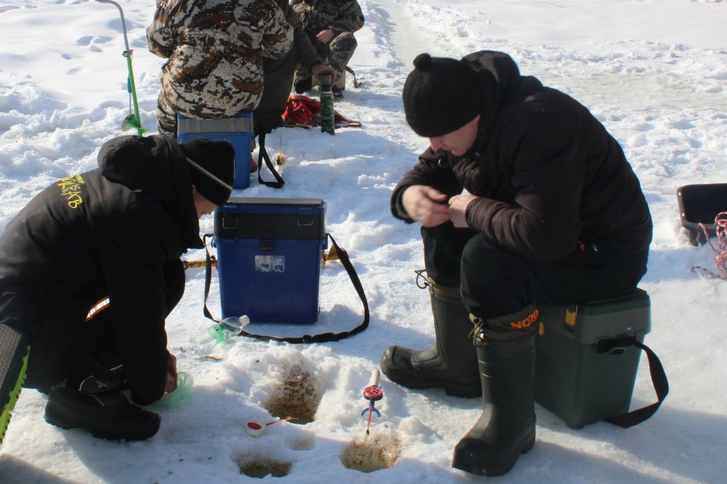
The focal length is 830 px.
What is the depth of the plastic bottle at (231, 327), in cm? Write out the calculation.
Edge pixels: (211, 337), (248, 317)
Real span ≈ 16.8 cm
Span in pixels = sqrt((248 - 211)^2 + (337 - 317)^2) = 42 px
Depth = focal length * real span / span in pixels = 830 * 16.8 / 42 = 332.0 cm
